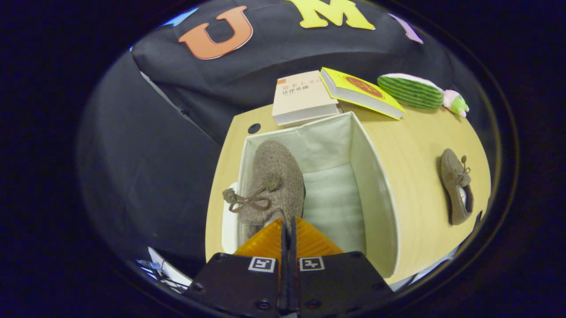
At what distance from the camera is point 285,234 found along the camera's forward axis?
10.4 cm

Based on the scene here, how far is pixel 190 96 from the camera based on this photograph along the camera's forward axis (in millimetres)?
553

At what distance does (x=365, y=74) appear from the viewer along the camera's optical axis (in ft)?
1.483

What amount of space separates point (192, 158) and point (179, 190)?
0.220 meters

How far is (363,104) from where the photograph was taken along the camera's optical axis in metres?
0.300

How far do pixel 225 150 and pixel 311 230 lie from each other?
51.6cm

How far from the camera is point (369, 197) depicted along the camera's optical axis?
20.1 cm

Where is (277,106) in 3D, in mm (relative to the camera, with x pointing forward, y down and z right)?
(349, -163, -24)

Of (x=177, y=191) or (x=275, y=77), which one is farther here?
(x=177, y=191)

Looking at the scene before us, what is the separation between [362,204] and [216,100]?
0.776 meters

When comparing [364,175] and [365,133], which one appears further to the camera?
[364,175]

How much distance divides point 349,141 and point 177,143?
77.1 cm

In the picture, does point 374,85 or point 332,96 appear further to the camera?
point 374,85

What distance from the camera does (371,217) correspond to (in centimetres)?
18.6

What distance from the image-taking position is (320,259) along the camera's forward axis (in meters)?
0.061

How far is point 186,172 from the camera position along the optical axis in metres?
0.627

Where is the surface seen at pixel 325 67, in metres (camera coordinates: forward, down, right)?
(0.455, -0.450, 0.160)
